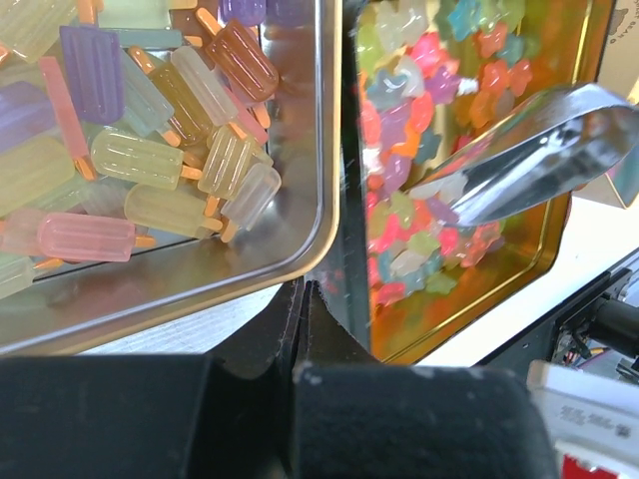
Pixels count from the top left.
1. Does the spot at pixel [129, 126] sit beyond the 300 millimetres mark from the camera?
no
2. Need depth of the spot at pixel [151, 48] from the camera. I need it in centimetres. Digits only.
11.7
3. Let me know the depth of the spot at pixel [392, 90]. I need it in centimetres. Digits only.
18.9
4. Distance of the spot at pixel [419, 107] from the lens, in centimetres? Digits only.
20.3
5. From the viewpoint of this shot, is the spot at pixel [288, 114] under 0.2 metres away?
yes
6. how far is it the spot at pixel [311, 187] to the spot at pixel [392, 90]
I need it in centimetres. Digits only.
8.1
